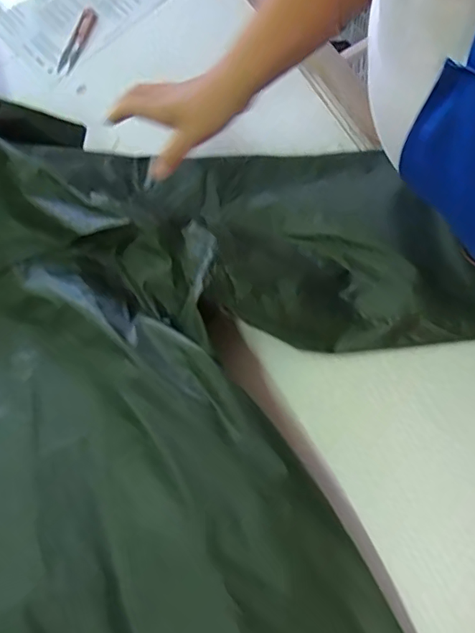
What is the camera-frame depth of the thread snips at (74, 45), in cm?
75.6
